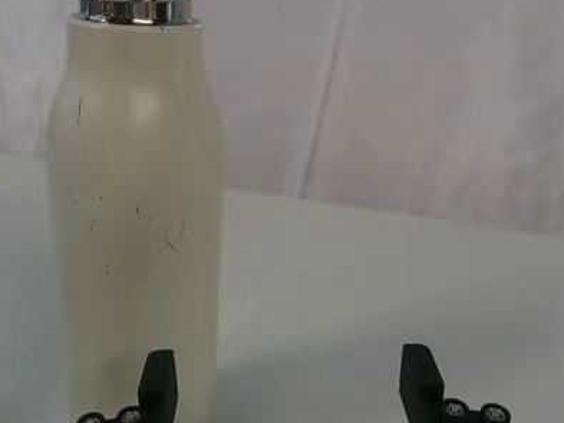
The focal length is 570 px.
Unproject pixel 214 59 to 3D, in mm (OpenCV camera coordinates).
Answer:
(-70, -159, 581)

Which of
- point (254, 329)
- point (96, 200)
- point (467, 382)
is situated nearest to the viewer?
point (96, 200)

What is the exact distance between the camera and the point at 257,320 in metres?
0.382

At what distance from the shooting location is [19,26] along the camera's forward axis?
0.619 metres

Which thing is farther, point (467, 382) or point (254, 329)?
point (254, 329)

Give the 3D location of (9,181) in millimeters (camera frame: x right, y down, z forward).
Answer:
(-272, -30, 556)

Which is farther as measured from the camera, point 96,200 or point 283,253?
point 283,253

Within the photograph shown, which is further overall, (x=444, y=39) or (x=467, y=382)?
(x=444, y=39)

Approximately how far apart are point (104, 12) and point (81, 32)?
10 mm

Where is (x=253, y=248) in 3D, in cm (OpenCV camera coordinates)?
(-2.4, 3.1, 47.2)

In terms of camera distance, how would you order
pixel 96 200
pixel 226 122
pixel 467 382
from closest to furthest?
pixel 96 200
pixel 467 382
pixel 226 122

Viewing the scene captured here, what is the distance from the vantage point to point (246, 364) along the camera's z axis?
1.115 ft

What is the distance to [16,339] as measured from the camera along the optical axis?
1.126ft

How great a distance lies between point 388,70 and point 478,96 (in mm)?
92

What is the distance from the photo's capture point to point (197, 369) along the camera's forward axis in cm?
22.2

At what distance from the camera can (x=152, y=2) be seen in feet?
0.599

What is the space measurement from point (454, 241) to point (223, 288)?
0.221 meters

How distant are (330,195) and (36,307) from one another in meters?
0.332

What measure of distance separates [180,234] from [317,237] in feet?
0.999

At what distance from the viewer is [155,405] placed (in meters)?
0.157

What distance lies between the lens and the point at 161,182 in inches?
7.60

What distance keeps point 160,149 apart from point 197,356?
85mm

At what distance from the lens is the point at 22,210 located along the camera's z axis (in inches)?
19.77
